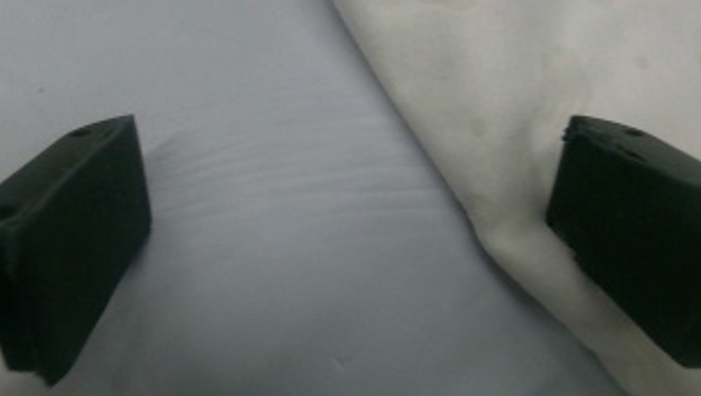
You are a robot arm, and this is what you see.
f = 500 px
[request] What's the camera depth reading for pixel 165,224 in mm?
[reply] 96
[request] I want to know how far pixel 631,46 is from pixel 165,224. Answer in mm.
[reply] 105
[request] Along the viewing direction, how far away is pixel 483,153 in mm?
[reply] 97
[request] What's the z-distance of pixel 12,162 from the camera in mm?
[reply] 96
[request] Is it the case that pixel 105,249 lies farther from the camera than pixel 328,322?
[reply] No.
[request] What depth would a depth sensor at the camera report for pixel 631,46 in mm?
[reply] 110
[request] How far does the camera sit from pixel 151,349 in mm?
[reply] 91
